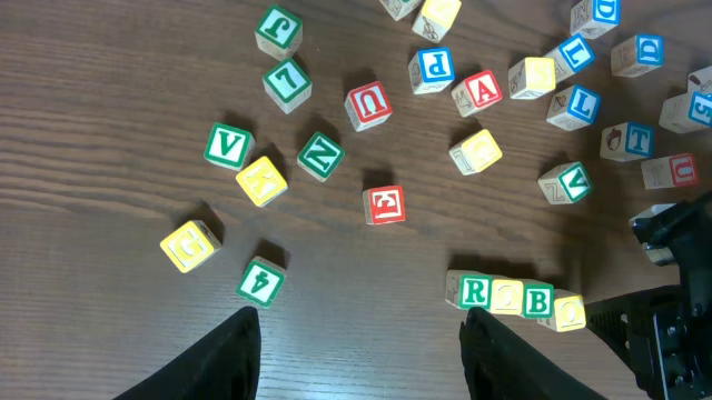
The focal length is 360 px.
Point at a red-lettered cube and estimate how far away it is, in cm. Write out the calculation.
Position in the image: (384, 201)
Edges: (365, 207), (404, 202)
Size in pixels = √((404 − 365)² + (207 − 202)²) = 39 px
Real size ≈ 3.3 cm
Distance = focal length × real size ÷ size in pixels = 360 × 3.3 ÷ 39 = 30.5 cm
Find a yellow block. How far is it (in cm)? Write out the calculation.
Position in the image: (263, 183)
Edges: (249, 165), (274, 198)
Size in pixels = √((274 − 249)² + (198 − 165)²) = 41 px
Real size ≈ 3.3 cm
Distance = focal length × real size ÷ size in pixels = 360 × 3.3 ÷ 41 = 29.0 cm
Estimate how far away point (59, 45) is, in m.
0.299
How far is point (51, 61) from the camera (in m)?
0.298
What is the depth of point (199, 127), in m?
0.313
